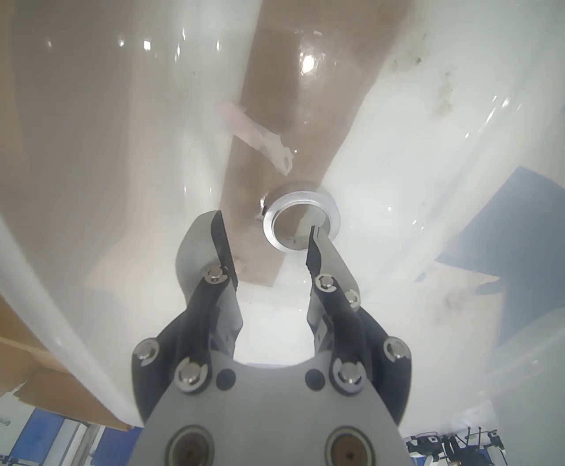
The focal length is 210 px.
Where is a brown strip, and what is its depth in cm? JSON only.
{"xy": [312, 109], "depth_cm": 10.9}
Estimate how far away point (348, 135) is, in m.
0.12
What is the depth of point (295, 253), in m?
0.17
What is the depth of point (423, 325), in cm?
22.6
